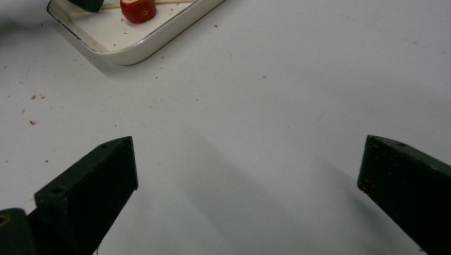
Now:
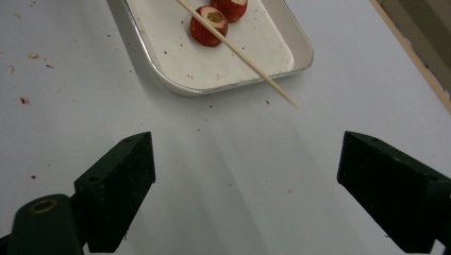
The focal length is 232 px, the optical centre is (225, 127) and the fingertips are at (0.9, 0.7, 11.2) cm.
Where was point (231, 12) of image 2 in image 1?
out of view
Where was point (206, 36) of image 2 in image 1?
[136, 11]
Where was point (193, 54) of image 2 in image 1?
[136, 33]
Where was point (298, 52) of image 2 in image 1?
out of view
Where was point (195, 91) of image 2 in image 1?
[137, 44]
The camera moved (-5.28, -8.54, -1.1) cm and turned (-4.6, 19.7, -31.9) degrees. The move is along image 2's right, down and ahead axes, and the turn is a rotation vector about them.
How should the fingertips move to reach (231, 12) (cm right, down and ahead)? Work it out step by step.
Same point in image 1: out of view, so can't triangulate
Depth ≈ 18.7 cm
Right of the camera = (x - centre x) × depth / focal length = (231 - 225) × 18.7 / 232 = 0.5 cm
Down from the camera = (y - centre y) × depth / focal length = (12 - 127) × 18.7 / 232 = -9.3 cm
Offset = (right, down, depth) - fingertips = (0.5, -9.3, 18.7) - (0.9, 0.7, 11.2) = (-0.4, -10.0, 7.5) cm
Would the fingertips close on that exact spot? no
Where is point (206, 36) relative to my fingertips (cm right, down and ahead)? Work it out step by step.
Same point in image 1: (136, 11)
Lens distortion: small
Without the rotation = (136, 11) rotated by (4.6, -19.7, 31.9) degrees = (129, -95)
Shift in y = -95 - 36 = -131 px
Pixels from centre = -95 - 127 = -222 px
Depth = (focal length × move down - pixels from centre × move ahead) / shift = (232 × (-8.54) - (-222) × (-1.1)) / (-131) = (-1981.28 - 244.2) / (-131) = -2225.48 / (-131) = 17.0 cm
Right of the camera = (x - centre x) × depth / focal length = (206 - 225) × 17.0 / 232 = -1.4 cm
Down from the camera = (y - centre y) × depth / focal length = (36 - 127) × 17.0 / 232 = -6.7 cm
Offset = (right, down, depth) - fingertips = (-1.4, -6.7, 17.0) - (0.9, 0.7, 11.2) = (-2.3, -7.4, 5.8) cm
Would the fingertips close on that exact spot? no
